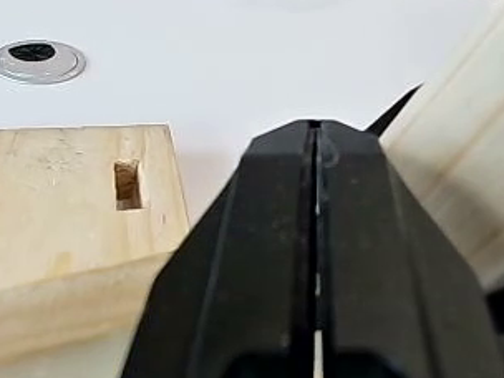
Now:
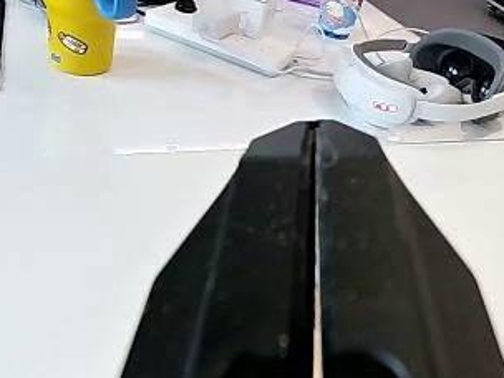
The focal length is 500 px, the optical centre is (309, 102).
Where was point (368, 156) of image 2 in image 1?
on the gripper
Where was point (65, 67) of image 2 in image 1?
out of view
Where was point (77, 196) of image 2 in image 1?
out of view
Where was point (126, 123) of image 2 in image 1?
out of view
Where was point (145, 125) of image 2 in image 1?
out of view
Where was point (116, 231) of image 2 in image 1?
out of view
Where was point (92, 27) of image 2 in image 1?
out of view
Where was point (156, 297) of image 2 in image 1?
on the gripper
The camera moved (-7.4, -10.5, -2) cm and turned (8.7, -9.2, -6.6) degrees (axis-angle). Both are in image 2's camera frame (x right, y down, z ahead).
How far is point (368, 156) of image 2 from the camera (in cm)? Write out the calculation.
Same point in image 1: it moves with the camera, so can't triangulate
Depth ~ 8.0 cm
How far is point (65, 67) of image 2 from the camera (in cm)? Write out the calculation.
Same point in image 1: out of view, so can't triangulate
Depth ~ 58.0 cm
